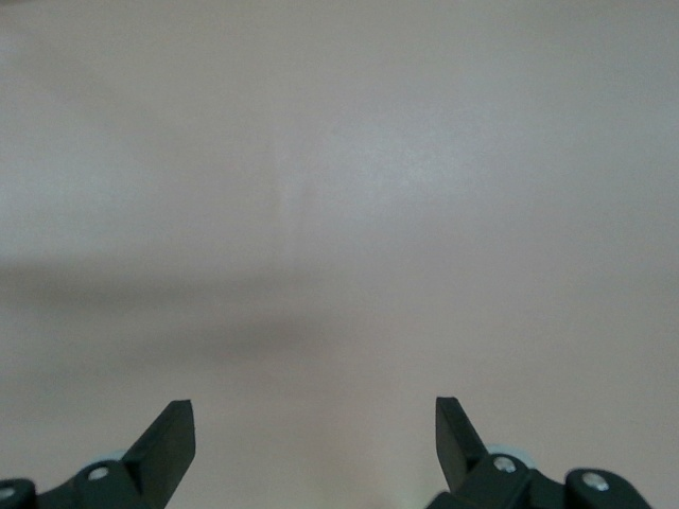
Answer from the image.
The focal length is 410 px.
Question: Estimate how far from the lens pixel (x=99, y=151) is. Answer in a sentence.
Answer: The depth at pixel (x=99, y=151) is 63.0 cm.

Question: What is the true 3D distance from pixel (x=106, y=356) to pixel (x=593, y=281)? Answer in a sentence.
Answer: A string stretched from pixel (x=106, y=356) to pixel (x=593, y=281) would measure 80.5 cm.

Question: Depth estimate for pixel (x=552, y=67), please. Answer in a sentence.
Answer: The estimated depth of pixel (x=552, y=67) from the camera is 61.8 cm.

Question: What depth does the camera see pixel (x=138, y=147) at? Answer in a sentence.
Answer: The camera sees pixel (x=138, y=147) at a depth of 63.0 cm.

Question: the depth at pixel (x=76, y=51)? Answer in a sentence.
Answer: Measured from the camera, pixel (x=76, y=51) is 61.2 cm away.

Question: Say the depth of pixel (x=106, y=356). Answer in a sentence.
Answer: Relative to the camera, pixel (x=106, y=356) sits at a depth of 67.1 cm.

